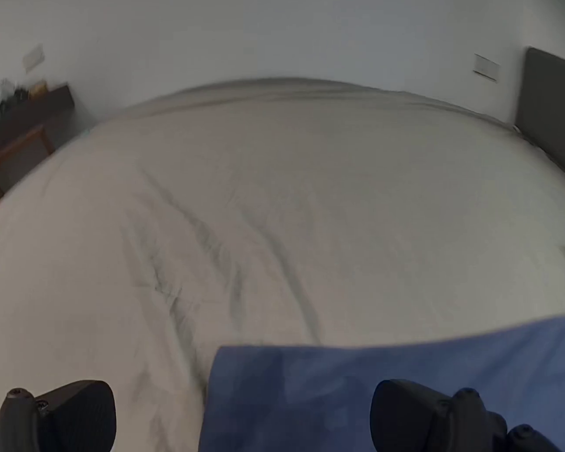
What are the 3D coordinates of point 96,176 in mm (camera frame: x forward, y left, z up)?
(348, 315, 100)

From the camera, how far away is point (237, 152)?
364mm

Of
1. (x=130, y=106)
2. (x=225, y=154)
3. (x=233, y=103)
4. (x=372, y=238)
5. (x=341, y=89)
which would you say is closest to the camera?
(x=372, y=238)

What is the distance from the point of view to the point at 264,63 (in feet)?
2.90

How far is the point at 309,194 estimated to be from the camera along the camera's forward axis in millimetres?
269

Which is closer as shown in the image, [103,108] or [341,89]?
[341,89]

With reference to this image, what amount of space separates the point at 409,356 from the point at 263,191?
0.691 ft

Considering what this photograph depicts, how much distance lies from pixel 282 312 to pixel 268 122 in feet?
1.36

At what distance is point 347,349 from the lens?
0.14 meters

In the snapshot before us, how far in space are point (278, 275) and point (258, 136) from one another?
0.30 m

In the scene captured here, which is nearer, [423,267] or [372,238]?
[423,267]

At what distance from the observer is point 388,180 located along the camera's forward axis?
0.986 ft

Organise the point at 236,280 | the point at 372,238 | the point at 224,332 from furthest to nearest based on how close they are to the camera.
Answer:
the point at 372,238, the point at 236,280, the point at 224,332

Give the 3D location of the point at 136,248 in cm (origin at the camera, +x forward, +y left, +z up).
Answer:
(20.4, 13.5, -1.8)

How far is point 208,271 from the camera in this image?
184 millimetres

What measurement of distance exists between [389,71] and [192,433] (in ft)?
4.02

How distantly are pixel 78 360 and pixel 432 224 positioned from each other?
1.110ft

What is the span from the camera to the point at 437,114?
2.163ft

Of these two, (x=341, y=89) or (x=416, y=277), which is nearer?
(x=416, y=277)

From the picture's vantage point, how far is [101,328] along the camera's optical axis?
0.451 feet

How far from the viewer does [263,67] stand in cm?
89.4

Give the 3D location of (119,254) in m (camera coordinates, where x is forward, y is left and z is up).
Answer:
(0.198, 0.151, -0.023)

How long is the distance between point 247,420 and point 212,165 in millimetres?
308
